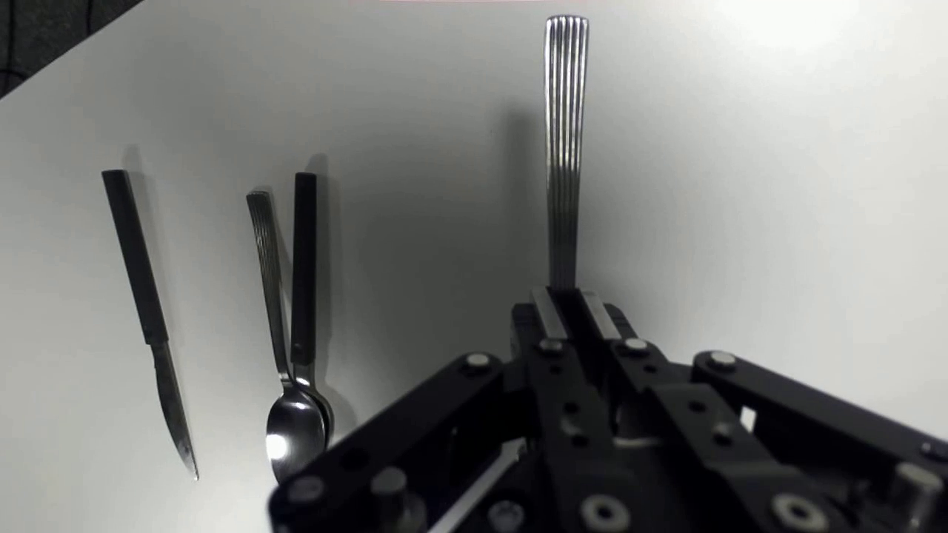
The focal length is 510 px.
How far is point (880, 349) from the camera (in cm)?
23.0
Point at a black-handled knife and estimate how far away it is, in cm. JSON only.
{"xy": [137, 259], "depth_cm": 31.4}
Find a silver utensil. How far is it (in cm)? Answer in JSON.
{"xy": [564, 147], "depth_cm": 16.3}
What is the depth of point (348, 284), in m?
0.289
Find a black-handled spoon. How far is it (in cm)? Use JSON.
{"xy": [304, 267], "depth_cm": 28.5}
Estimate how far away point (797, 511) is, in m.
0.070
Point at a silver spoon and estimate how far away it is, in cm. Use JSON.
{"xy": [295, 434], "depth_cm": 30.5}
